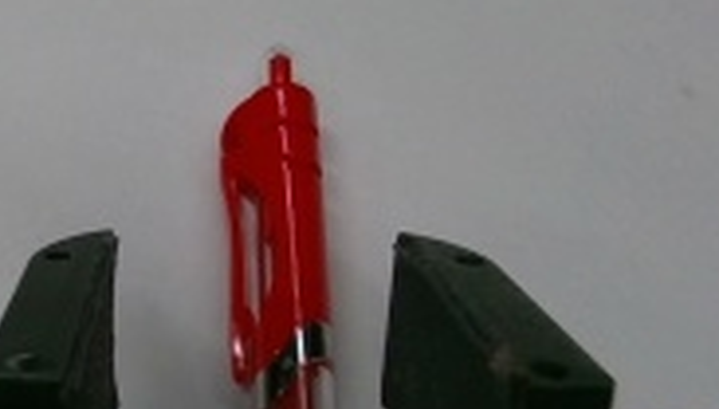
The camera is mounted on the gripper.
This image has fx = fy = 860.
From the lens, the surface at (693, 159) is about 16.2 cm away.
Measured from the camera, the surface at (292, 332) is 11.7 cm away.
The surface at (355, 237) is at a depth of 13.9 cm.
Straight-line distance, the surface at (355, 237) to the surface at (5, 206): 5.6 cm.
For the surface at (571, 175) versus the surface at (5, 206), the deeper object is the surface at (571, 175).
A string stretched from the surface at (292, 332) to the surface at (571, 175) would measure 6.2 cm.
